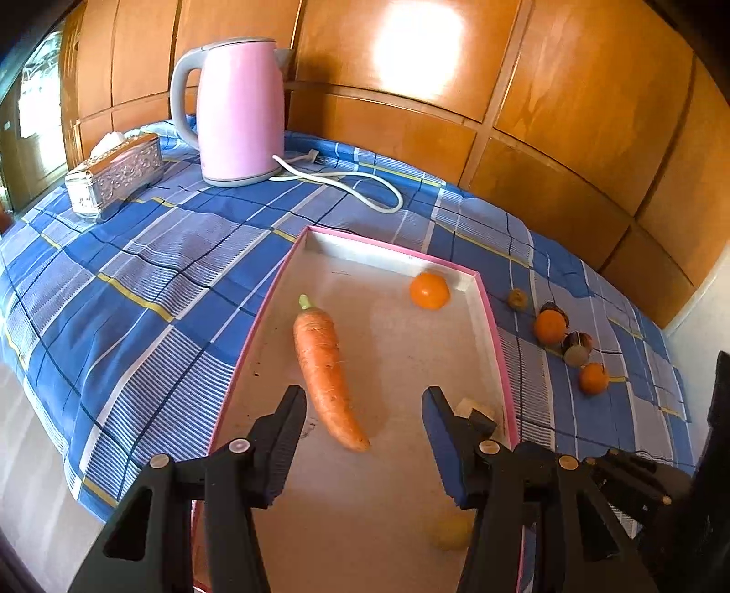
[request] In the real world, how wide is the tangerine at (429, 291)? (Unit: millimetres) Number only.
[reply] 38
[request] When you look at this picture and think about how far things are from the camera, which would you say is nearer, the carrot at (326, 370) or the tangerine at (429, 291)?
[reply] carrot
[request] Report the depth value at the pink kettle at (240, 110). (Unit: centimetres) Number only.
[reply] 28.0
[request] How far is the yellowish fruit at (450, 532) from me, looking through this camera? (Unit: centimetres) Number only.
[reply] 13.4
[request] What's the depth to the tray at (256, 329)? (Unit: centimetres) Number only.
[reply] 17.5
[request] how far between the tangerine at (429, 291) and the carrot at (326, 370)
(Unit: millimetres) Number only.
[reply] 125
